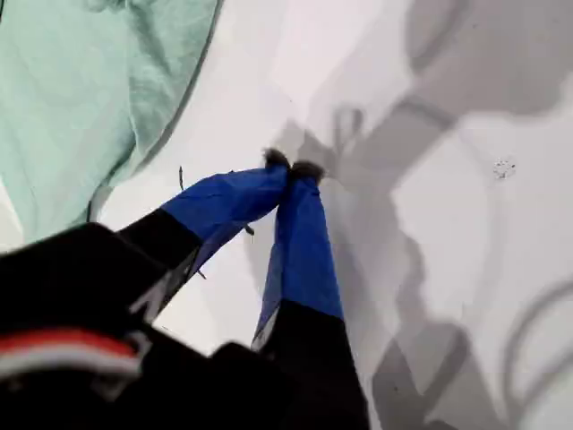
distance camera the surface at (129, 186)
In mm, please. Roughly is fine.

The depth is 272 mm.

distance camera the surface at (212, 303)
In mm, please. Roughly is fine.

The depth is 248 mm.

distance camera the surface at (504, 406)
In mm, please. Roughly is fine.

The depth is 174 mm.

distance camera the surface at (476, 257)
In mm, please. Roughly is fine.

The depth is 169 mm.

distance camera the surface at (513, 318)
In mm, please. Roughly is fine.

The depth is 166 mm.

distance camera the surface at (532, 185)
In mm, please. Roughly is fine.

The depth is 154 mm.

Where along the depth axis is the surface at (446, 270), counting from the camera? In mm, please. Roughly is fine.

I'd estimate 176 mm.

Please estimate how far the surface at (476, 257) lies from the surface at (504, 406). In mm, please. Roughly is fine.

Roughly 60 mm in a straight line.

